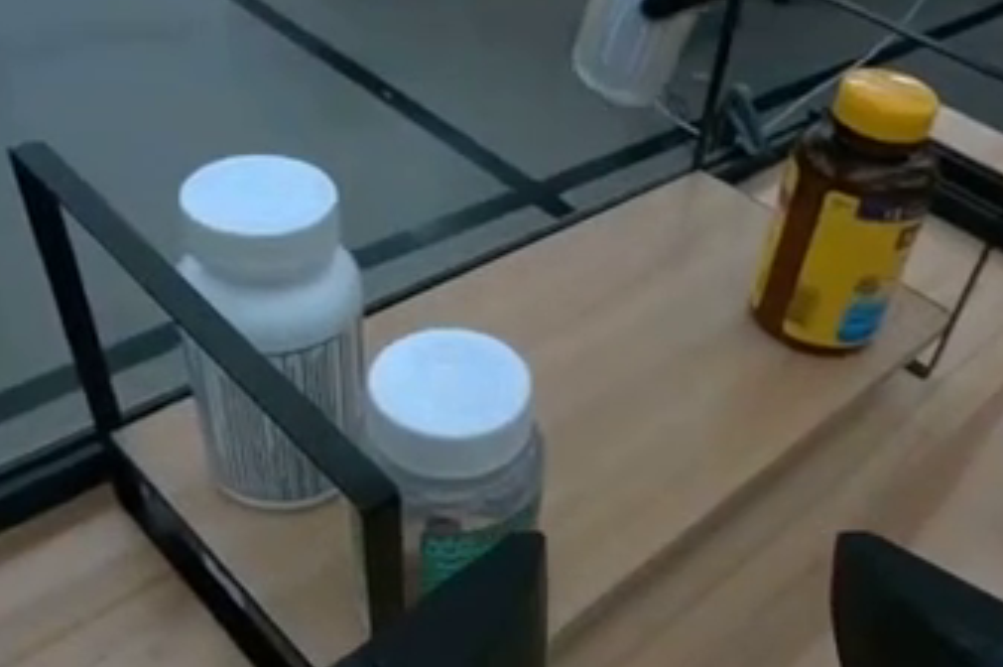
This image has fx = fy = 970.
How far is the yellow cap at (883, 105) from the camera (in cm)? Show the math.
Actual span ≈ 4.4 cm
Edges: (840, 91), (933, 122)
Span in pixels = √((933 − 840)² + (122 − 91)²) = 98 px
Depth = focal length × actual span ÷ span in pixels = 970 × 4.4 ÷ 98 = 43.6 cm
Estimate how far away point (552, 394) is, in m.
0.467
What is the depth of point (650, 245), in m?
0.571
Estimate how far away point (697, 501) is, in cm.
43.0
